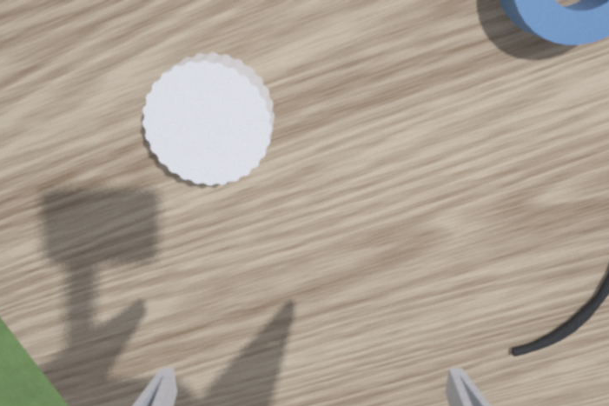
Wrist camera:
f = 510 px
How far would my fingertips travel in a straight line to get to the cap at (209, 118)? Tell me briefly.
About 12.1 centimetres straight-line.
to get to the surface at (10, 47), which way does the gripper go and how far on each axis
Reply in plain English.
12.8 centimetres to the left, 6.5 centimetres up and 12.7 centimetres forward, gripper frame.
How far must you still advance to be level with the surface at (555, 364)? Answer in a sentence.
That'd be 12.4 centimetres.
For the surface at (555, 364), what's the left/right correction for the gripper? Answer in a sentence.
It comes to 14.3 centimetres to the right.
